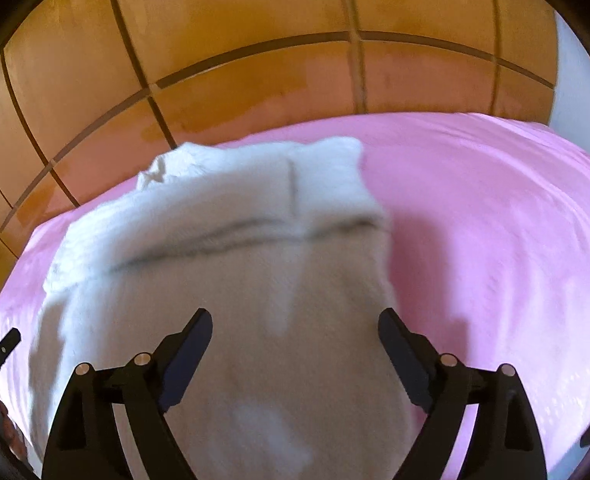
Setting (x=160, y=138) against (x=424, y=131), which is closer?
(x=424, y=131)

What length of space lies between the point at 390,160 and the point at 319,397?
0.257 meters

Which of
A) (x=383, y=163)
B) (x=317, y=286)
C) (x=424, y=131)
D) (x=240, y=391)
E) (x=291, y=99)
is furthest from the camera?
(x=291, y=99)

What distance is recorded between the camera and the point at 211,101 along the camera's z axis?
354 millimetres

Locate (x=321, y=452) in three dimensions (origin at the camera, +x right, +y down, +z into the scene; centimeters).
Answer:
(1.3, 10.2, 7.9)

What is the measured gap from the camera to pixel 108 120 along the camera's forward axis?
323 mm

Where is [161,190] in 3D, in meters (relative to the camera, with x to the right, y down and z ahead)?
(-0.151, -0.057, 0.234)

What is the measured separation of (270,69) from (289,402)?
438mm

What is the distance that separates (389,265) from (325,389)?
0.316 ft

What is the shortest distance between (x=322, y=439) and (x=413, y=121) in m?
0.445

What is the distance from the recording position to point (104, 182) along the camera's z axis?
422 millimetres

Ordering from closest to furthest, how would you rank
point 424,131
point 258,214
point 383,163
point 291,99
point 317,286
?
point 317,286
point 258,214
point 383,163
point 424,131
point 291,99

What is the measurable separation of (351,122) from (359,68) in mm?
111

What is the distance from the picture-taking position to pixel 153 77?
29.1 cm

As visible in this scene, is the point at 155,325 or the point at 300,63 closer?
the point at 155,325

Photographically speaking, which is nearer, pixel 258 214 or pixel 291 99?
pixel 258 214

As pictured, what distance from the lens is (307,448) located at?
0.082 metres

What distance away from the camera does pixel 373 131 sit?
325mm

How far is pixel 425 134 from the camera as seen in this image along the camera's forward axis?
300 mm

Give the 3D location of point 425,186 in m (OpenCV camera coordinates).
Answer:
(0.134, -0.056, 0.213)

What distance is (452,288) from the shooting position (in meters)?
0.136

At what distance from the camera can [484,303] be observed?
0.392ft

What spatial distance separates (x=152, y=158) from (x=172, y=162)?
176mm
